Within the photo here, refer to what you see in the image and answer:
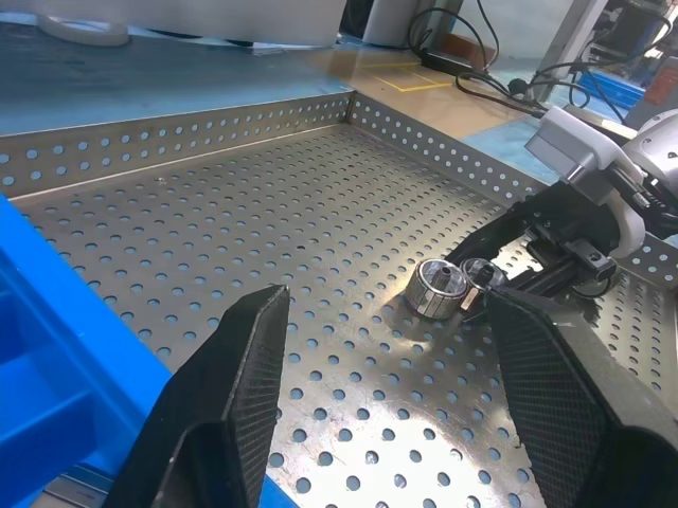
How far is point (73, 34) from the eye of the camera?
487 millimetres

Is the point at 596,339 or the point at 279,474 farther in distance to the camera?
the point at 279,474

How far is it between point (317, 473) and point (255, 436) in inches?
4.31

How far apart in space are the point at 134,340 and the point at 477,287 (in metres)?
0.200

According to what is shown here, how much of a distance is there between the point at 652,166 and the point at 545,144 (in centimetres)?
8.2

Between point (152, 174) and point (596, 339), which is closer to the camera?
point (596, 339)

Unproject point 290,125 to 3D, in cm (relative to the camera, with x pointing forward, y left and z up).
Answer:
(42.1, 4.8, 13.4)

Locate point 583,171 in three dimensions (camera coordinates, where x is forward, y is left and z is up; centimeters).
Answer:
(21.4, -12.7, 4.5)

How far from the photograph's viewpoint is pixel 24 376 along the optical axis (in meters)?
0.161

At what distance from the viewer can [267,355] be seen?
8.4cm

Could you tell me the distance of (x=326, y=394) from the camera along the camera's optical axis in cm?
19.7

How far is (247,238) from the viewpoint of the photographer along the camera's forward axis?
0.272 m

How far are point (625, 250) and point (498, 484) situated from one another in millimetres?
159

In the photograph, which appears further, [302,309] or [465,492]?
[302,309]

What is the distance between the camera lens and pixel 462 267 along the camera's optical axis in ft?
0.904

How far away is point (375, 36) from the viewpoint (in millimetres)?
904

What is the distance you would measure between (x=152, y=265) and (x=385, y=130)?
329 millimetres

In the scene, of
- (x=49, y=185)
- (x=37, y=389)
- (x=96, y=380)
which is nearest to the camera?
(x=96, y=380)

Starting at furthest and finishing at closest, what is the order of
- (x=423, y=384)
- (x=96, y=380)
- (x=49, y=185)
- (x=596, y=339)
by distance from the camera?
(x=49, y=185) > (x=423, y=384) > (x=96, y=380) > (x=596, y=339)

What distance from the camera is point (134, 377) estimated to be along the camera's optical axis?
4.58 inches

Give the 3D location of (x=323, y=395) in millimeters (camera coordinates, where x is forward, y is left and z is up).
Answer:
(196, 7, -65)

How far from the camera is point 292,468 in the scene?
0.542ft

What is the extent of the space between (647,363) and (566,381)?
27.5cm
